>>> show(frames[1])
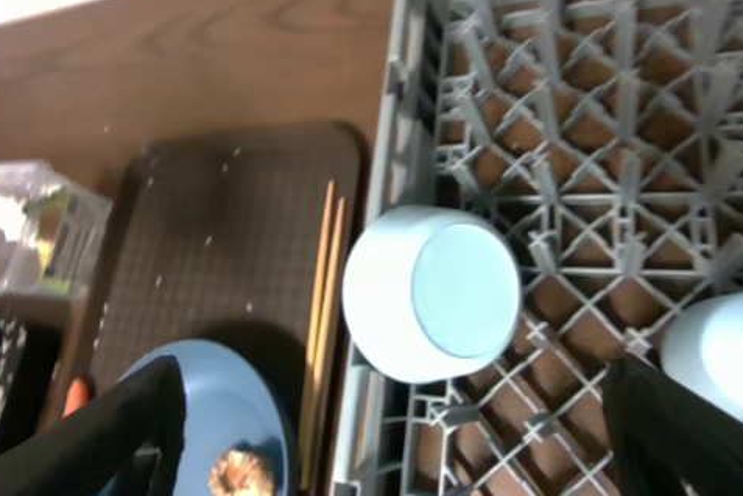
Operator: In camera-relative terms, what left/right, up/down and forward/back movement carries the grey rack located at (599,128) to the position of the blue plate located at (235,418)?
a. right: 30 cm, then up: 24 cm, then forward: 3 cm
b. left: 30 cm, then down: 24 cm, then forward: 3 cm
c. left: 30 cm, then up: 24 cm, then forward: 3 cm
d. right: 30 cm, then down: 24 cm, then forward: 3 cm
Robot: b
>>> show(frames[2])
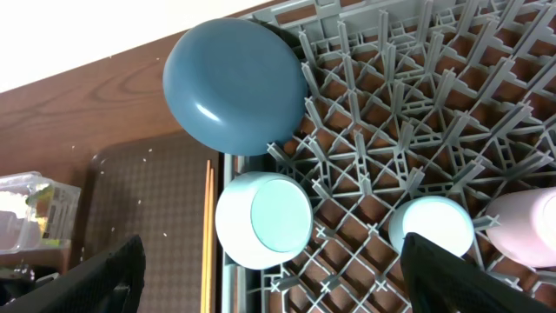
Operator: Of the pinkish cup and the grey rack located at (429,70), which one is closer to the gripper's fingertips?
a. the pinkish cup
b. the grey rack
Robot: a
